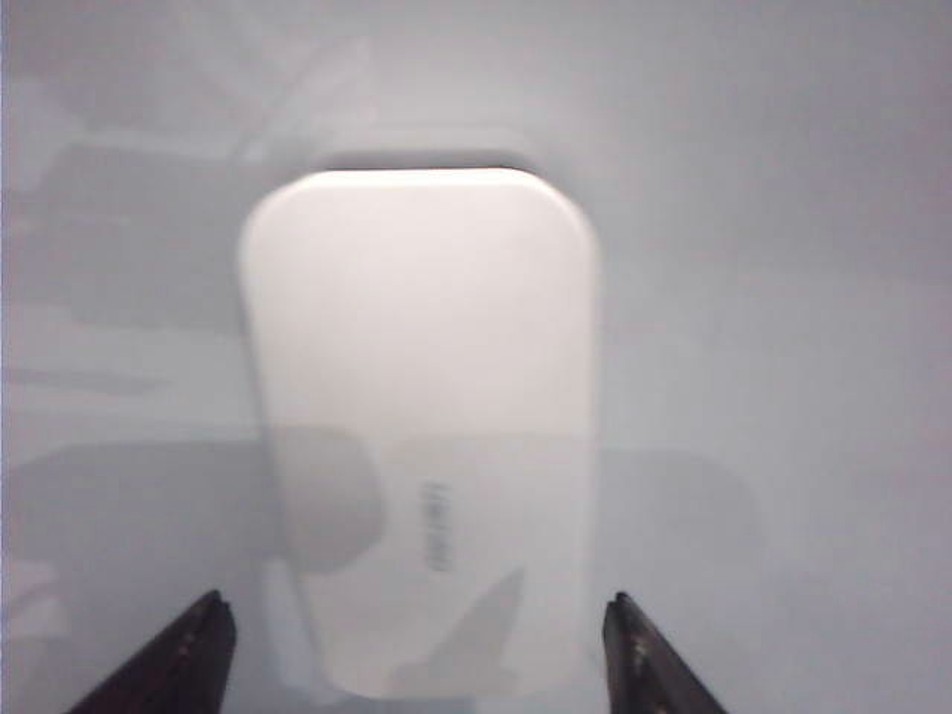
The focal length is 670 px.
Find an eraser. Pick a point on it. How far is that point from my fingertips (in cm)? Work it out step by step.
Where the fingertips would meet: pixel (421, 618), depth ≈ 9.6 cm
Eraser: pixel (426, 432), depth ≈ 13.1 cm
Ahead = object depth - fingertip depth = 13.1 - 9.6 = 3.5 cm
Right of the fingertips ≈ -0.2 cm
Down from the fingertips ≈ -2.2 cm
Straight-line distance = √(ahead² + right² + down²) = √(3.5² + (-0.2)² + (-2.2)²) = 4.1 cm
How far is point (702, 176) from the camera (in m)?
0.140
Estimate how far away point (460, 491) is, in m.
0.137
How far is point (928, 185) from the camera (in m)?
0.143
